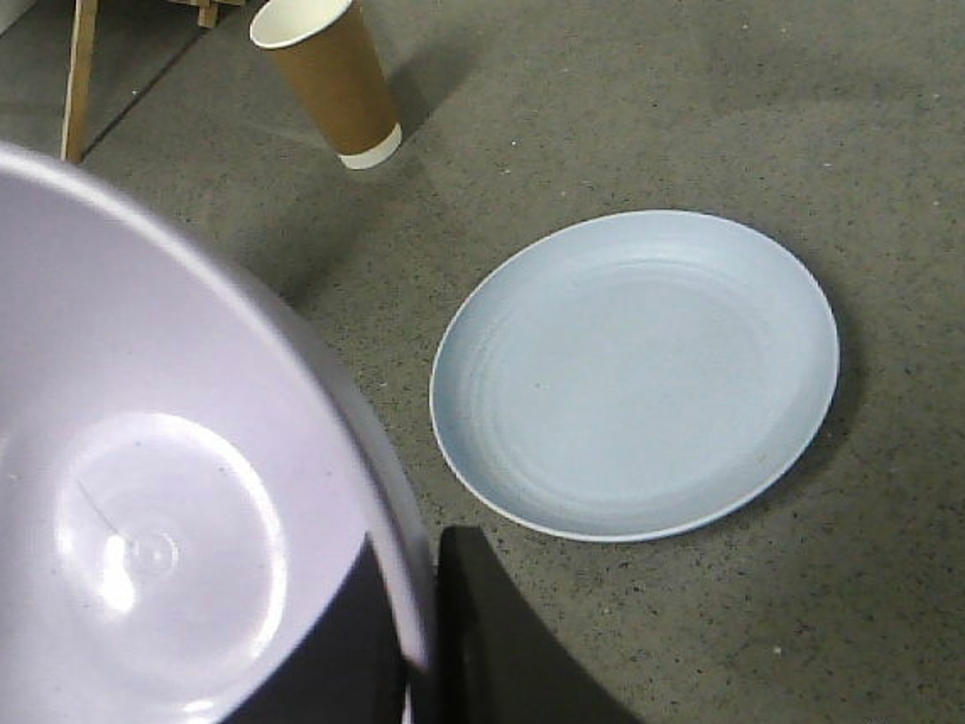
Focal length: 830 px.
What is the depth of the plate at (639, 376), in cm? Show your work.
Physical size ~ 21.8 cm
Edges: (433, 376), (835, 376)
Apparent size = 835 - 433 = 402 px
Distance from the camera = focal length * physical size / apparent size = 830 * 21.8 / 402 = 45.0 cm
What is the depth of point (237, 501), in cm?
15.4
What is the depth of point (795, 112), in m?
0.565
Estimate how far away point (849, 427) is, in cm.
41.6
